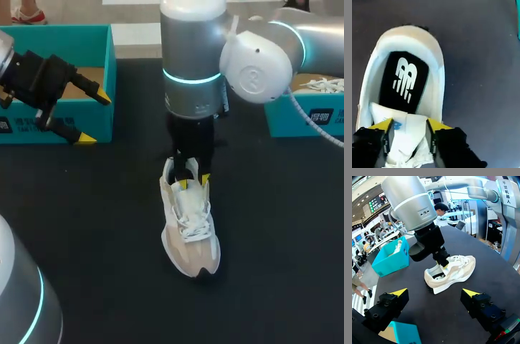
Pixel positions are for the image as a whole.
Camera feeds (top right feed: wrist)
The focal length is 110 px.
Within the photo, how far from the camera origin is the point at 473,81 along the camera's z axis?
0.212m

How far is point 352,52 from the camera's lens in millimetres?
154

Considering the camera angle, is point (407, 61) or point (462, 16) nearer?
point (407, 61)

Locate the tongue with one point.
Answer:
[402,139]

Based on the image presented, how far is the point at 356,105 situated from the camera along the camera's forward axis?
176 mm

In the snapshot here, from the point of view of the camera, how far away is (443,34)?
0.182 m

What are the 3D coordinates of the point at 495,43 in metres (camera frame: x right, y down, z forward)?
(0.133, -0.083, 0.206)

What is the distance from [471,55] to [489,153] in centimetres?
30.7

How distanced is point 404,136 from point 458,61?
15.1 cm

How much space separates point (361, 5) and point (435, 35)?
0.513ft

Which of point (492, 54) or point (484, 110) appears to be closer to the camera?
point (492, 54)

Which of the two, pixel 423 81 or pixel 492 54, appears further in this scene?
pixel 492 54

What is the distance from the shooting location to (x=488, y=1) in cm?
18.5

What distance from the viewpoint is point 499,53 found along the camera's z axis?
0.213 meters

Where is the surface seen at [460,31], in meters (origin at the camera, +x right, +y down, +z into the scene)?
(0.050, -0.094, 0.187)

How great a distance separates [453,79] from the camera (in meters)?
0.202

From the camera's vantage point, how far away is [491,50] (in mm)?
207

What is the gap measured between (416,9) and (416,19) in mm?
20
